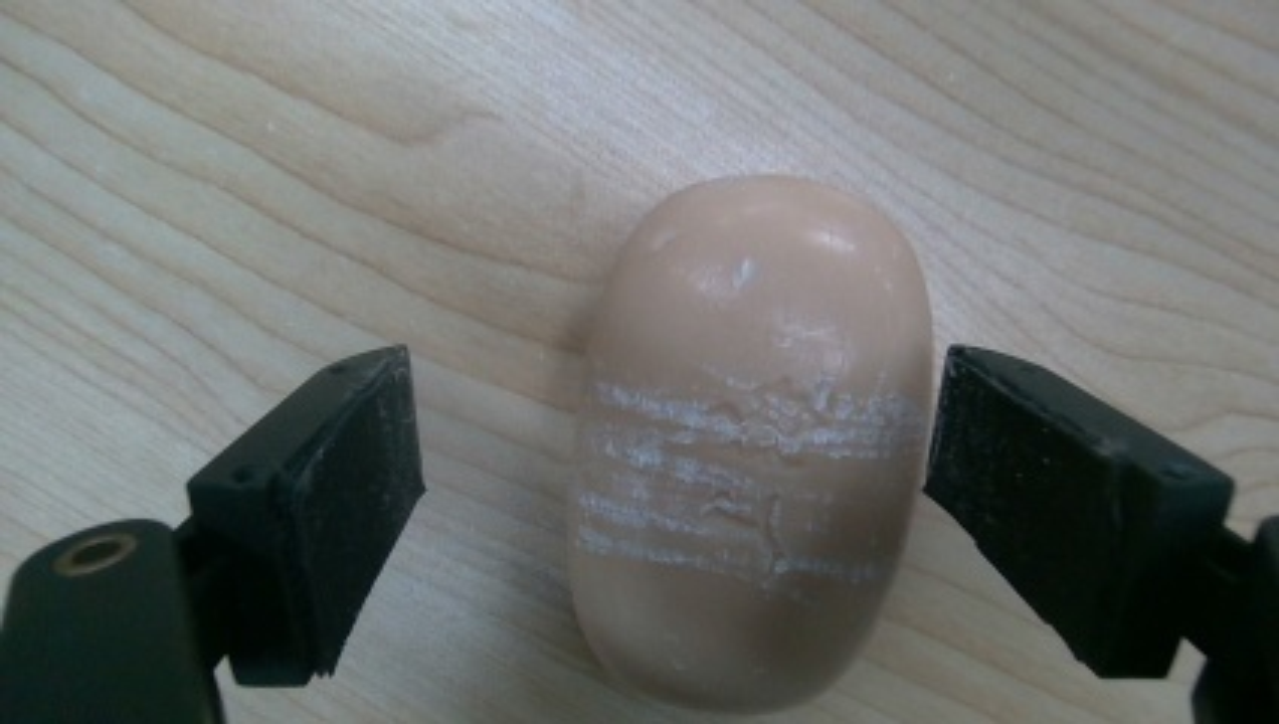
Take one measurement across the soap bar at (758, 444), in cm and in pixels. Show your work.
Physical span ≈ 5.1 cm
Endpoints: (580, 418), (924, 469)
Span in the image = √((924 - 580)² + (469 - 418)²) = 348 px
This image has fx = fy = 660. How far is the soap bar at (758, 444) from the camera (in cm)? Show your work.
Distance = focal length · physical span / span in the image = 660 · 5.1 / 348 = 9.7 cm
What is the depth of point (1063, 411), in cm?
7.4
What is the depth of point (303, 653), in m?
0.066
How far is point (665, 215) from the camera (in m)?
0.105
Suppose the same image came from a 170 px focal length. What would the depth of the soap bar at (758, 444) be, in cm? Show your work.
Distance = focal length · physical span / span in the image = 170 · 5.1 / 348 = 2.5 cm
